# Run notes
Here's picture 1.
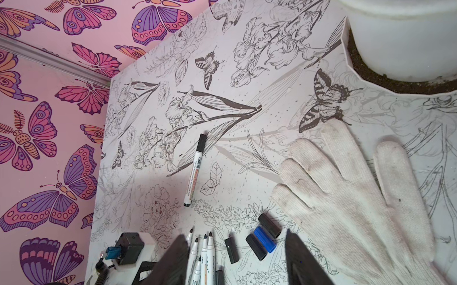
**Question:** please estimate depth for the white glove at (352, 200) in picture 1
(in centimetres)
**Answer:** Approximately 22.4 cm.

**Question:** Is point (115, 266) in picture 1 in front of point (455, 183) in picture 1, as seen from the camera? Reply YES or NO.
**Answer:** NO.

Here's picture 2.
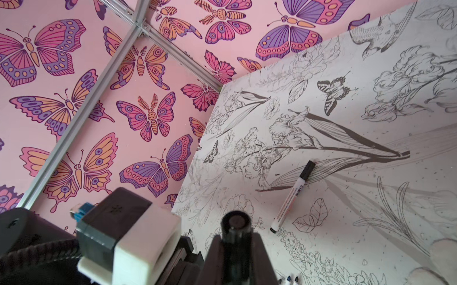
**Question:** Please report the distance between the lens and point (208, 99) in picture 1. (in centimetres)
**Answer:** Approximately 41.0 cm.

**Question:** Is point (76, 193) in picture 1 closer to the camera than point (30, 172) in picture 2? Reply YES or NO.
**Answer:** NO.

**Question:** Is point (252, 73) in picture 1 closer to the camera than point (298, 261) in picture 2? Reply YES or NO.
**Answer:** NO.

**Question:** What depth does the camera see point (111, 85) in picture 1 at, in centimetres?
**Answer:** Approximately 76.2 cm.

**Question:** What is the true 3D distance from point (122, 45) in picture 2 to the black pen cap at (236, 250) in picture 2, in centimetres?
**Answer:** Approximately 78.5 cm.

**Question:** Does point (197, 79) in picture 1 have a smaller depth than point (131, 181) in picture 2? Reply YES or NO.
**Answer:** YES.

